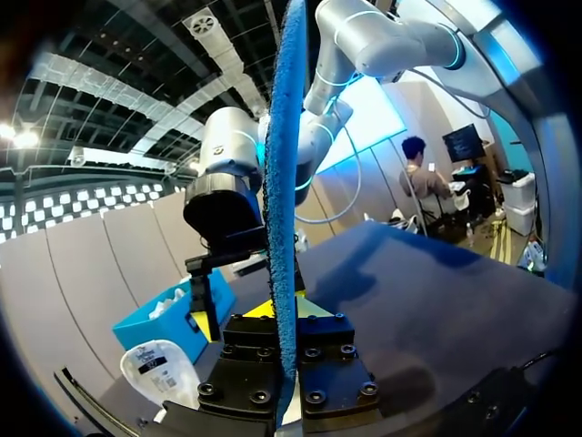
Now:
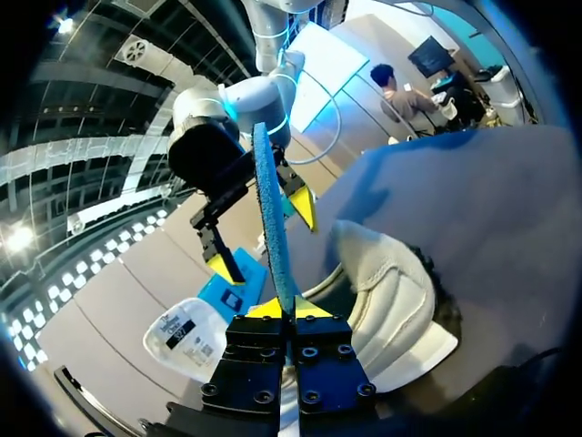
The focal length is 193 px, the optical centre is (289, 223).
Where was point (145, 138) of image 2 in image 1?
[174, 111]
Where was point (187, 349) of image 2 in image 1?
[155, 377]
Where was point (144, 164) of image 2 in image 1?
[161, 134]
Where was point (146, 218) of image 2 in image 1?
[142, 185]
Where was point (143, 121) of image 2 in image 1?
[179, 94]
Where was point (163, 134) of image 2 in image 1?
[191, 114]
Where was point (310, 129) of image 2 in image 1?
[325, 173]
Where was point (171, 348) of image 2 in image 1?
[141, 373]
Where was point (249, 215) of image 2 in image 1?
hidden
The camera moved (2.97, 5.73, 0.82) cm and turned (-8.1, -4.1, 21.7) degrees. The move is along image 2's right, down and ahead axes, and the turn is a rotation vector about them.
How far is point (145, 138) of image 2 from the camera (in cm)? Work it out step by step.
Match in image 1: (174, 111)
Lens distortion: too large to triangulate
Depth ≈ 419.9 cm
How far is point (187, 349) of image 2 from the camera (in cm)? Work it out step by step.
Match in image 1: (155, 377)
Lens distortion: too large to triangulate
Depth ≈ 12.5 cm
